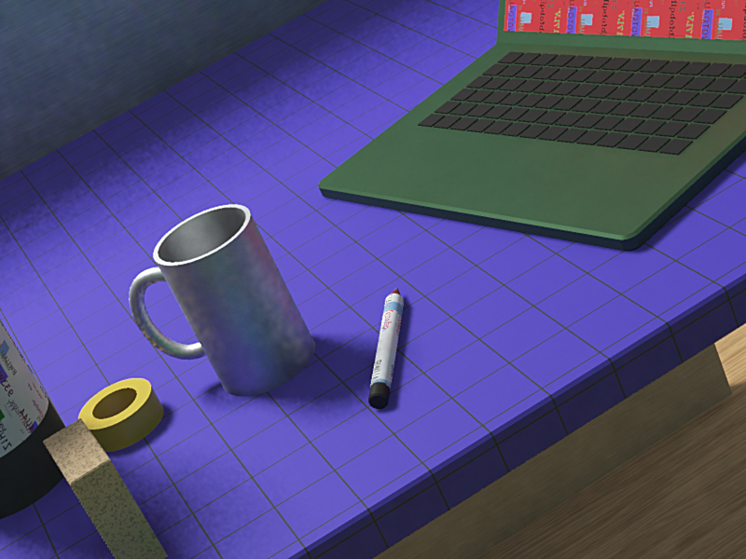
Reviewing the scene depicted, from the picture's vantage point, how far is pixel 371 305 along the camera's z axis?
42.01 inches

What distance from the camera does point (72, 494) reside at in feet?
3.323

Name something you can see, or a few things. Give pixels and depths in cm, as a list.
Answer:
- marker [386,351]: 98.7 cm
- box [103,494]: 88.4 cm

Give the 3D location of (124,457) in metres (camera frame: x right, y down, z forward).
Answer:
(-0.158, 0.114, 1.025)

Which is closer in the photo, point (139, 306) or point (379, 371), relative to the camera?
point (379, 371)

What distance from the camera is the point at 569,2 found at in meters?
1.265

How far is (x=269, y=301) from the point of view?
1.006m

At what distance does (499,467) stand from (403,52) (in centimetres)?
61.2

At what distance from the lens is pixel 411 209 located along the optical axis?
1151 mm

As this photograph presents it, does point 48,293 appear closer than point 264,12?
Yes

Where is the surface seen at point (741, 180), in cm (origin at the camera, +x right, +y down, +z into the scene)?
(23.2, -6.3, 101.6)

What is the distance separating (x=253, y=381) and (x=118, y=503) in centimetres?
15.8

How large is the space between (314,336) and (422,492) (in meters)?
0.203

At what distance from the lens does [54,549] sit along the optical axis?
3.173 ft

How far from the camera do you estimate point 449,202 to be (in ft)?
3.676

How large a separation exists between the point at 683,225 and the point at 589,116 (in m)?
0.174

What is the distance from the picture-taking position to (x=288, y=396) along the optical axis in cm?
101.0

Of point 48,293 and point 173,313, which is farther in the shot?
point 48,293
